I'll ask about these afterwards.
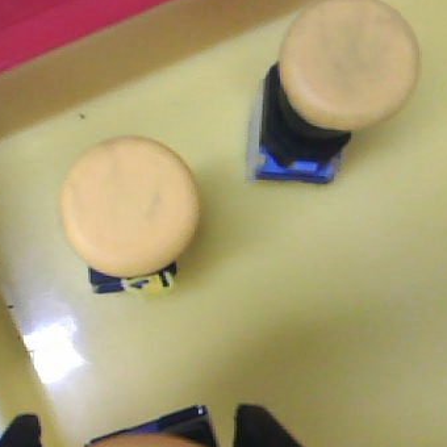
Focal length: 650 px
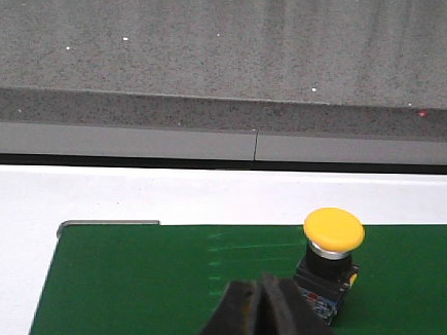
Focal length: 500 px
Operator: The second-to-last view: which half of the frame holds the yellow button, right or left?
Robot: left
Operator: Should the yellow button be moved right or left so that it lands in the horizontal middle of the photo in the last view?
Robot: left
